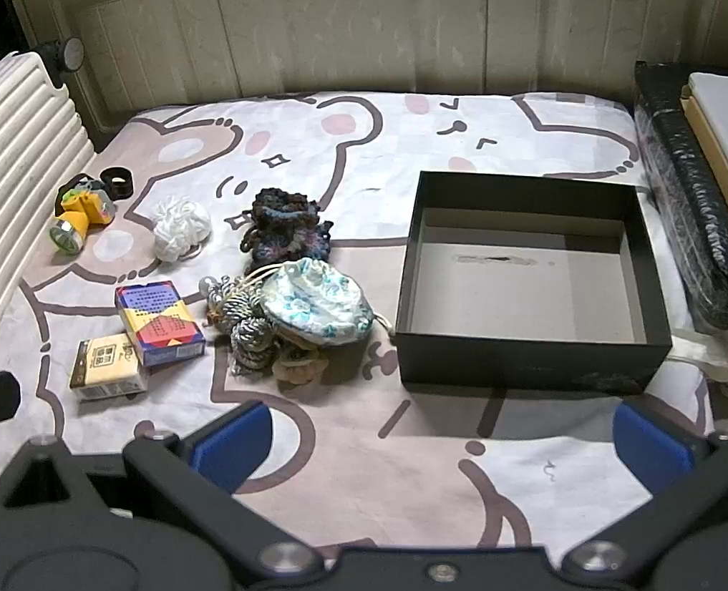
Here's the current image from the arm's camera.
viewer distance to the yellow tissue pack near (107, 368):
430 millimeters
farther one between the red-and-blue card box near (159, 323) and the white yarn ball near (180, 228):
The white yarn ball
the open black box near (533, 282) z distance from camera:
455 millimeters
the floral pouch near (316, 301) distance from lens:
417 millimeters
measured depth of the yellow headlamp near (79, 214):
569 millimeters
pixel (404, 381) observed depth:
414 millimeters
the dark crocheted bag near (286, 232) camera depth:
476 millimeters
